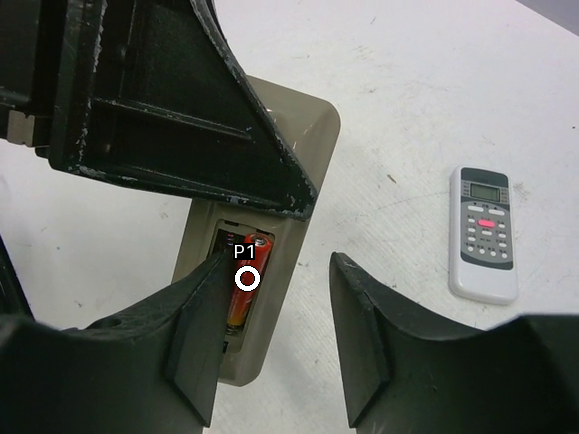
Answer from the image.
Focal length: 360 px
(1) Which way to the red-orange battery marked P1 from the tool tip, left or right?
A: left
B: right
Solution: A
